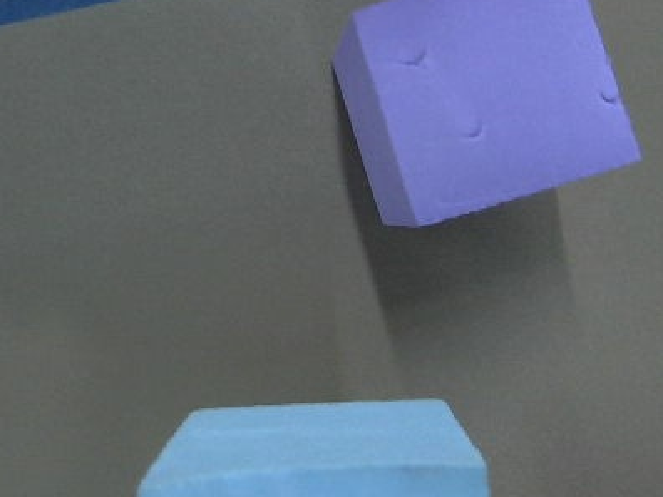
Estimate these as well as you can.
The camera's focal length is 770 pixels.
Question: How much more distant from the viewpoint is the spot at x=79, y=325 than the spot at x=427, y=153? Use a full sentence.
Answer: The extra depth of the spot at x=79, y=325 over the spot at x=427, y=153 is 5.4 centimeters.

Question: depth of the spot at x=119, y=174
Use a full sentence.
Answer: Along the camera's viewing axis, the spot at x=119, y=174 is 25.0 centimeters out.

Question: From where this photo was taken, how far away is the spot at x=54, y=362? Use a full sentence.
Answer: The spot at x=54, y=362 lies at roughly 25.1 centimeters from the camera.

Question: What is the Euclidean distance between the spot at x=427, y=153 and the spot at x=79, y=325? Use a full sentence.
Answer: Measured in 3D, the distance from the spot at x=427, y=153 to the spot at x=79, y=325 is 13.0 centimeters.

Question: Tell me the distance from the viewpoint to the spot at x=620, y=144. Use a full sentence.
Answer: The distance from the camera to the spot at x=620, y=144 is 20.2 centimeters.

